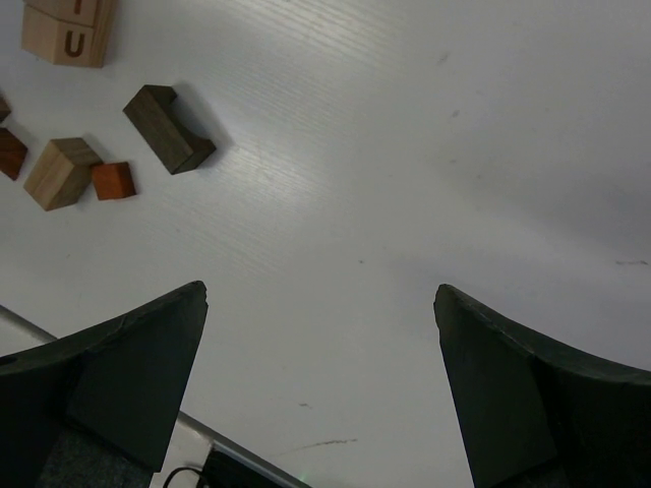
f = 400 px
Along its longest axis, the notched block located at (59, 178) measures 68 mm.
To fit around the tan block located at (64, 43), the fingers should spread 29 mm.
Relative to the camera, the tan block located at (64, 43) sits at a depth of 279 mm.
A grasp on the small reddish block located at (112, 178) requires a jaw opening of about 33 mm.
